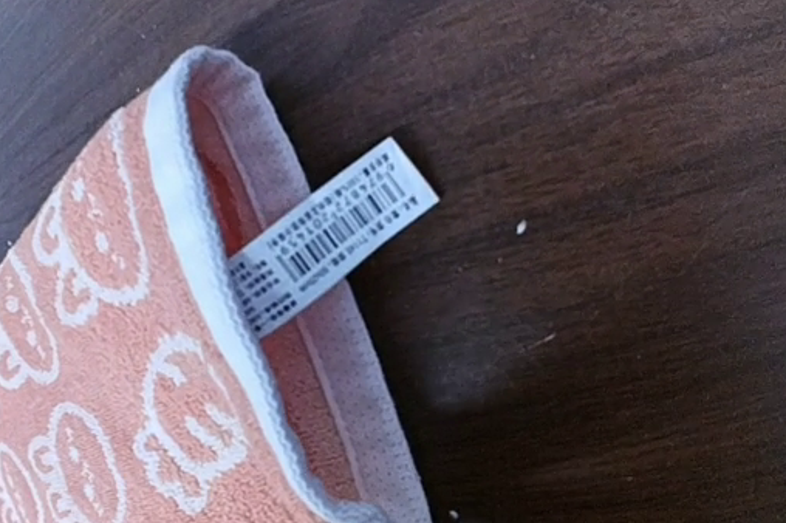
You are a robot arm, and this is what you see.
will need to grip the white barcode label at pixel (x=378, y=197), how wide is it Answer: 1.5 centimeters.
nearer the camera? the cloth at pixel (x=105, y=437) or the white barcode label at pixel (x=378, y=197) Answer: The white barcode label.
